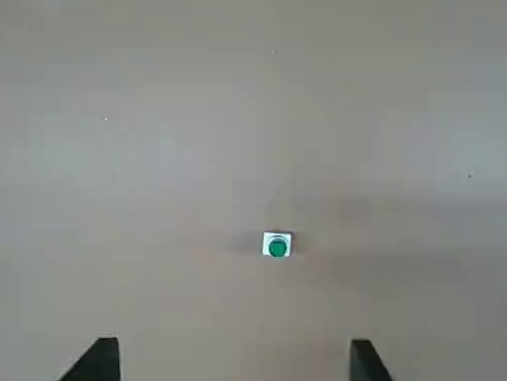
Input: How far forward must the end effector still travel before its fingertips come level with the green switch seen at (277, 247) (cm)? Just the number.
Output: 35.6
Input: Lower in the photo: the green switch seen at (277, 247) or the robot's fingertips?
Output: the robot's fingertips
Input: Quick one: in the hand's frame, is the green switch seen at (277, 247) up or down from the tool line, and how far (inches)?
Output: down by 1.3
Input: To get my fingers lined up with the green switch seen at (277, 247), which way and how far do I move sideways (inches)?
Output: right by 1.1
